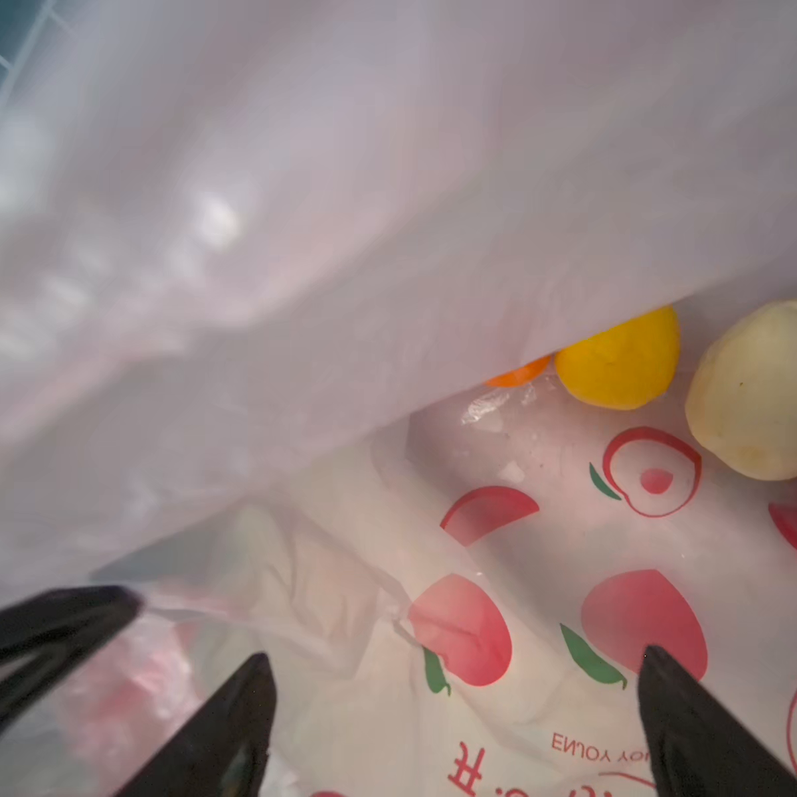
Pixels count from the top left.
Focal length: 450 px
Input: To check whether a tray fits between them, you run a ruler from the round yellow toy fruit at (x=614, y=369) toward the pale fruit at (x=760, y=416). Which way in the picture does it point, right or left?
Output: Right
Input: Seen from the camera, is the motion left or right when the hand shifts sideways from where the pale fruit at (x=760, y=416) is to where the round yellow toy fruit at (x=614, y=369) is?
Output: Left
